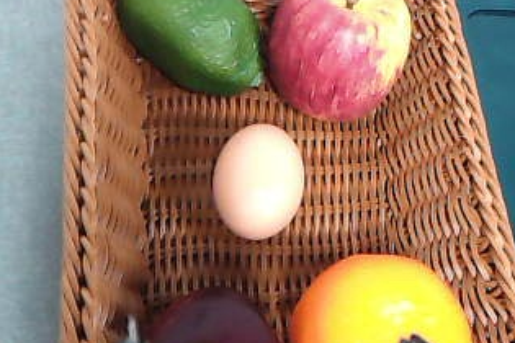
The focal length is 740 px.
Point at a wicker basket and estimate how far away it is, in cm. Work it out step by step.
Position in the image: (102, 201)
Opposite edges: (66, 161), (495, 170)
Apparent span = sqrt((495 - 66)^2 + (170 - 161)^2) = 429 px
True span: about 19.7 cm
Depth = focal length * true span / apparent span = 740 * 19.7 / 429 = 34.0 cm
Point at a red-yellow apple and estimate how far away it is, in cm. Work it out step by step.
Position in the image: (339, 41)
Opposite edges: (272, 21), (403, 65)
Apparent span = sqrt((403 - 272)^2 + (65 - 21)^2) = 138 px
True span: about 6.8 cm
Depth = focal length * true span / apparent span = 740 * 6.8 / 138 = 36.5 cm
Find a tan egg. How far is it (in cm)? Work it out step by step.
Position in the image: (259, 178)
Opposite edges: (259, 124), (259, 239)
Apparent span = 239 - 124 = 115 px
True span: about 5.7 cm
Depth = focal length * true span / apparent span = 740 * 5.7 / 115 = 36.7 cm
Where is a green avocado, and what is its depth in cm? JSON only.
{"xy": [190, 22], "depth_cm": 35.8}
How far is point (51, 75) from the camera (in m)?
0.40
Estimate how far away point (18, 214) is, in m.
0.36
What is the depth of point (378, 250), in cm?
38.7
